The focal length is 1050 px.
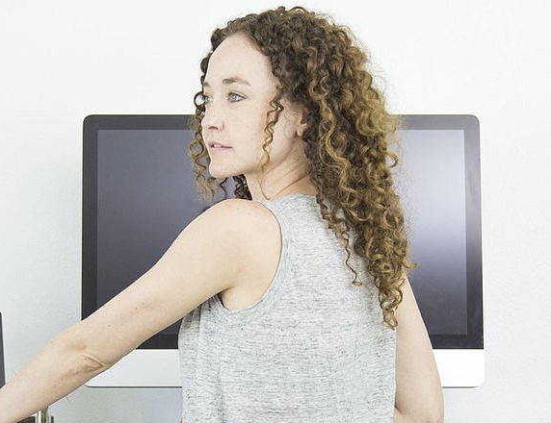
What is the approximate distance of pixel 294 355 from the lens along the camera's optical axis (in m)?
1.04

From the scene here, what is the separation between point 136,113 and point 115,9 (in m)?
0.30

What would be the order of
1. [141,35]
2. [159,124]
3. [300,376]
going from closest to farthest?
1. [300,376]
2. [159,124]
3. [141,35]

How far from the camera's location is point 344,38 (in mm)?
1225

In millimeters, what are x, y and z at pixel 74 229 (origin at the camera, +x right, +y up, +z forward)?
(-439, -38, 2269)

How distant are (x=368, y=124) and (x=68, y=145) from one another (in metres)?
1.23

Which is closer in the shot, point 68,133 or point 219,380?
point 219,380

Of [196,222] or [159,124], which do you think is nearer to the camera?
[196,222]

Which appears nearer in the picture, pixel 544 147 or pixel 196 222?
pixel 196 222

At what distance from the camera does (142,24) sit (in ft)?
7.63

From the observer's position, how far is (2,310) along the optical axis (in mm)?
2236

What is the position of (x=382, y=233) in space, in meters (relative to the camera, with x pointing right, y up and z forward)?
(0.11, -0.02, 1.12)

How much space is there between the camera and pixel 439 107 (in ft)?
7.67

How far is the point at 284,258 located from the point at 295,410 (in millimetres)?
155

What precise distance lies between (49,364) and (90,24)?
1241 millimetres

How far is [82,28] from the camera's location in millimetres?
2316

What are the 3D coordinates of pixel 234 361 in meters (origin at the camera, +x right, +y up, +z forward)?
(-0.04, -0.15, 1.04)

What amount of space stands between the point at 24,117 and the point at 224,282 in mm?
1336

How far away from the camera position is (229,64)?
121 centimetres

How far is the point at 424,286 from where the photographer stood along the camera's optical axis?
195cm

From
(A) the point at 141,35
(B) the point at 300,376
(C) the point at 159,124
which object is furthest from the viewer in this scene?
(A) the point at 141,35

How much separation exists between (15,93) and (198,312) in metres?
1.32

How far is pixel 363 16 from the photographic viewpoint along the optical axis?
2.36 m
